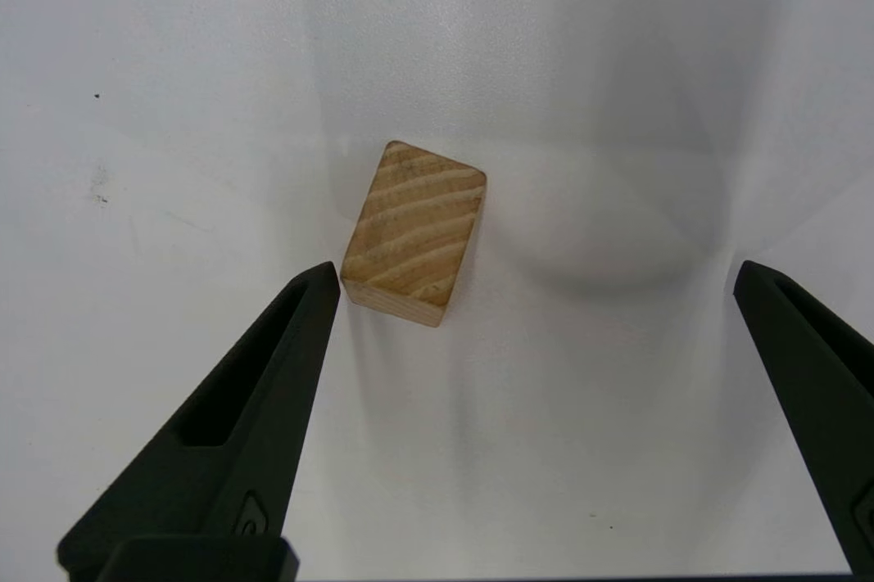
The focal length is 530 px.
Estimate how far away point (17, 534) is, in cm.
23.9
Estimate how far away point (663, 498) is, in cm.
18.7
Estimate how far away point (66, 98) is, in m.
0.13
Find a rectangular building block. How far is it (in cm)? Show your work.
Position in the image: (409, 242)
Edges: (359, 216), (464, 251)
Size in the image = √((464 - 359)² + (251 - 216)²) = 111 px
Real size ≈ 2.6 cm
Distance from the camera = focal length × real size / size in the image = 530 × 2.6 / 111 = 12.4 cm
